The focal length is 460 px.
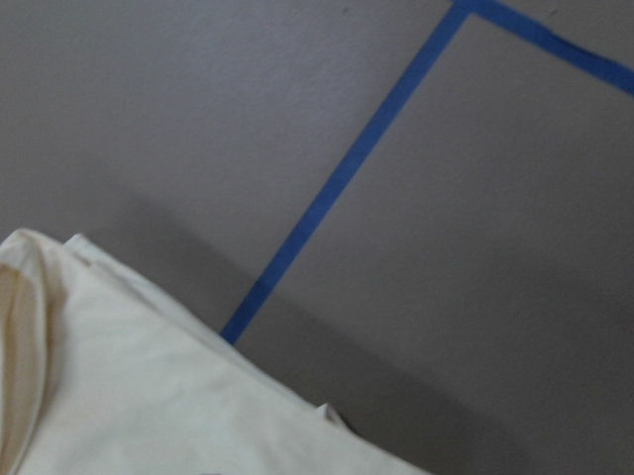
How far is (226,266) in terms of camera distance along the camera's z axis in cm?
24.8

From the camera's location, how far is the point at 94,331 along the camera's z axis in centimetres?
25.2

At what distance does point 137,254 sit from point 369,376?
0.485 ft

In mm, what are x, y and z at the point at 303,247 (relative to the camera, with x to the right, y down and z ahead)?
(-8, 6, 237)

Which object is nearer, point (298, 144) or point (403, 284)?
point (403, 284)

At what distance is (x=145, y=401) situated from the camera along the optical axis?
0.787ft

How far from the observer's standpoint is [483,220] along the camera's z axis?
21.4cm

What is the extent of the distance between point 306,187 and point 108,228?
124 mm

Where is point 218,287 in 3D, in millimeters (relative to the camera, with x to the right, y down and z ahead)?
(-54, 28, 248)

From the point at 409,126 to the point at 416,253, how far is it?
0.064 meters

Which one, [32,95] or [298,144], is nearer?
[298,144]

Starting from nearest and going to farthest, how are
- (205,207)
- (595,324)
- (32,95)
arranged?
(595,324) < (205,207) < (32,95)

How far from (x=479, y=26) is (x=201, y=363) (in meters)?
0.213

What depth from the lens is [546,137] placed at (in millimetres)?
209

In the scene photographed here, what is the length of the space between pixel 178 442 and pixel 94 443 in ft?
0.182

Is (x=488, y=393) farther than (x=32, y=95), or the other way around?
(x=32, y=95)

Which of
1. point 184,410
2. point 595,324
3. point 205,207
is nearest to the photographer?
point 595,324

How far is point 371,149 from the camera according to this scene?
0.761 feet

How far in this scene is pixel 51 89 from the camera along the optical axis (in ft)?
0.978

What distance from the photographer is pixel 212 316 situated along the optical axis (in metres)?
0.247

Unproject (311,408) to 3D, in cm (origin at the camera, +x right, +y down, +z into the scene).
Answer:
(-0.3, 8.3, 22.1)

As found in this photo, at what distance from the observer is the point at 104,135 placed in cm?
28.1

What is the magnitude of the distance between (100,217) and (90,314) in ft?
0.194
